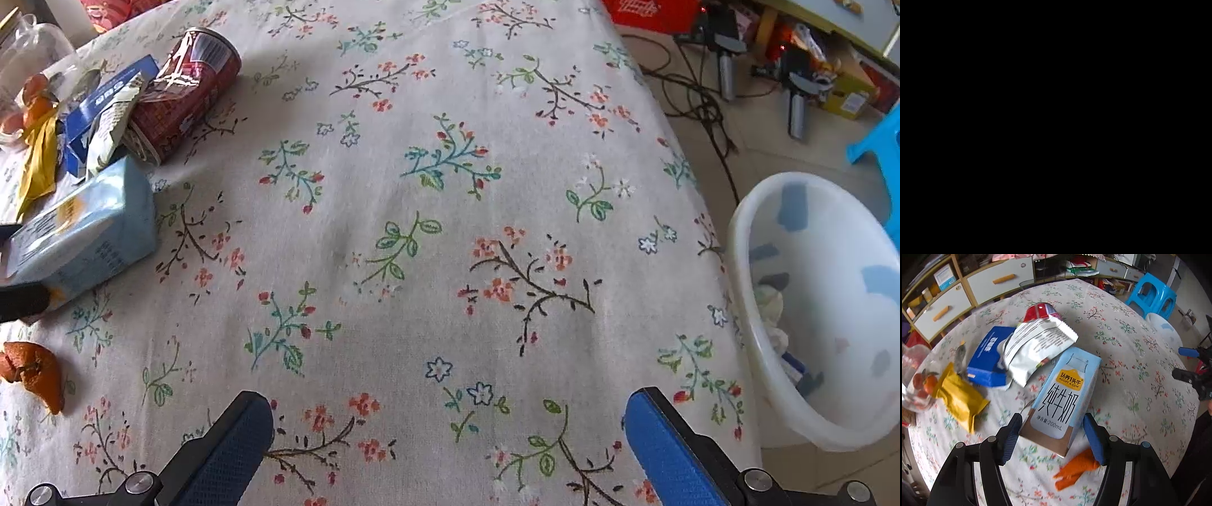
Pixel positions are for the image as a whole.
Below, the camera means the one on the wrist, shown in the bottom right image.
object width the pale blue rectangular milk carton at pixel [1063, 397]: 46 mm
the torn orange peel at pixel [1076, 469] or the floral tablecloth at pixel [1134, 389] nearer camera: The torn orange peel
